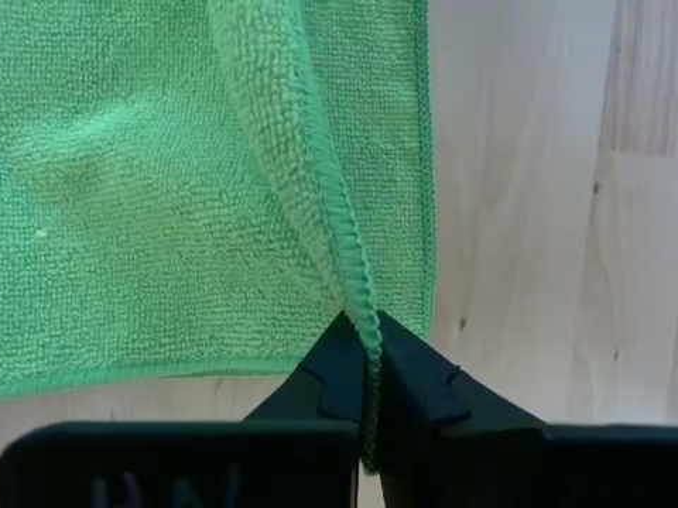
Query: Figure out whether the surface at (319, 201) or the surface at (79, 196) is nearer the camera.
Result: The surface at (319, 201), by the look of it.
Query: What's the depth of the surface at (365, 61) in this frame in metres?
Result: Roughly 0.164 meters.
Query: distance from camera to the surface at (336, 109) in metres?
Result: Roughly 0.161 meters.
